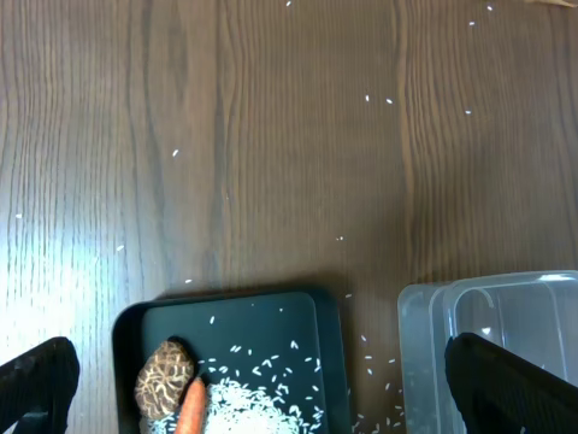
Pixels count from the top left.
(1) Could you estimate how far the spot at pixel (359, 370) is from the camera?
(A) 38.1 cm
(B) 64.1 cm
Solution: (A) 38.1 cm
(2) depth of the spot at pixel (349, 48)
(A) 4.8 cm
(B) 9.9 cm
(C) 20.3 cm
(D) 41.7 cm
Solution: (D) 41.7 cm
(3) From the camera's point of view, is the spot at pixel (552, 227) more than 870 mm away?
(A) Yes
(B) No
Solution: (B) No
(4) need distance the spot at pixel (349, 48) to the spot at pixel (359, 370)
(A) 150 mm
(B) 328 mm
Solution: (B) 328 mm
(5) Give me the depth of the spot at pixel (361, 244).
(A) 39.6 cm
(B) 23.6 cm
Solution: (A) 39.6 cm
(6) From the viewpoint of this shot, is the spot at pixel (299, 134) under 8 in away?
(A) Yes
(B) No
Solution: (B) No
